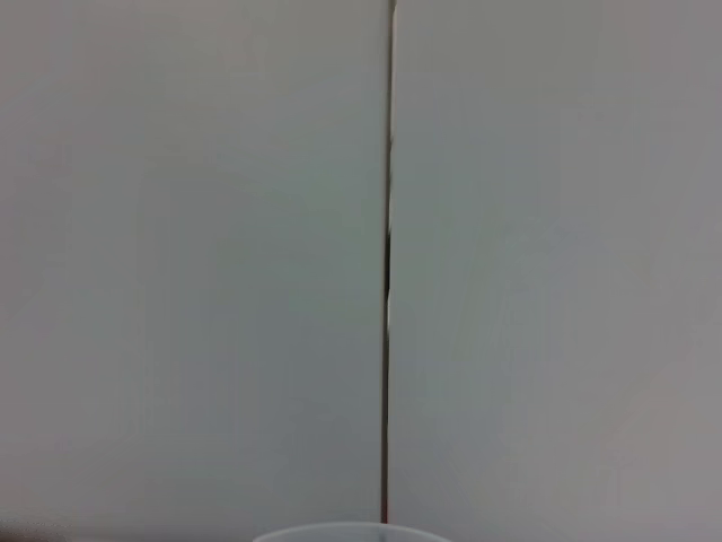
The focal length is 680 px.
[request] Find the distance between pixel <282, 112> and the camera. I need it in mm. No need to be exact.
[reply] Approximately 439 mm.
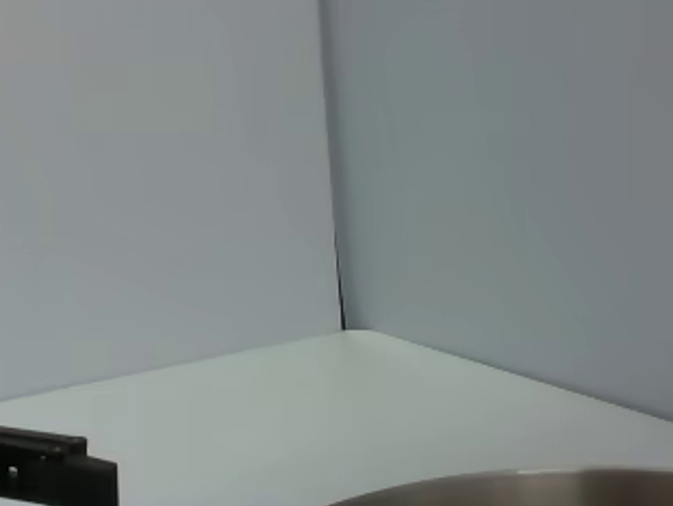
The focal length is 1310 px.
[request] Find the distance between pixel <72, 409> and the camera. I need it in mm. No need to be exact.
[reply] Approximately 856 mm.
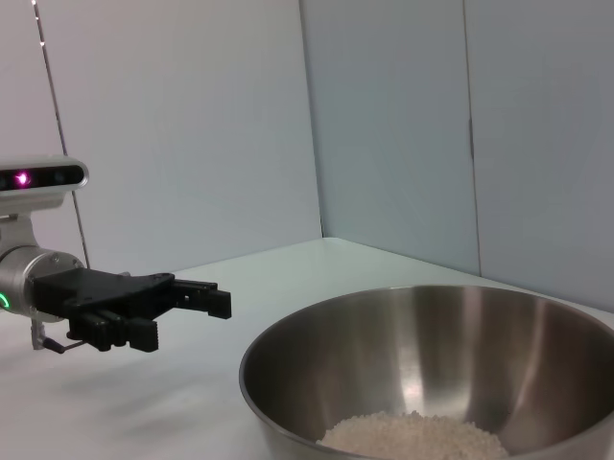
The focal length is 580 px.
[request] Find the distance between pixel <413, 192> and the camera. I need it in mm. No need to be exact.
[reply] Approximately 811 mm.
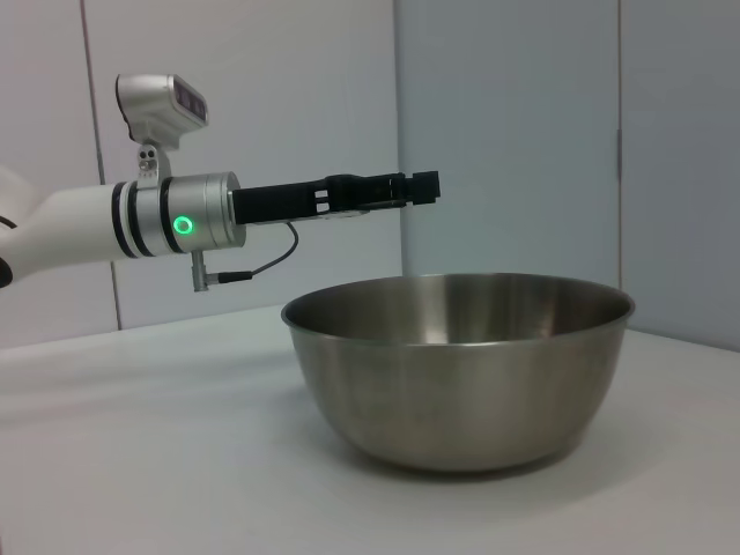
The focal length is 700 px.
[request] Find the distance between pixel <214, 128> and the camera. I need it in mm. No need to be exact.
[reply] Approximately 841 mm.
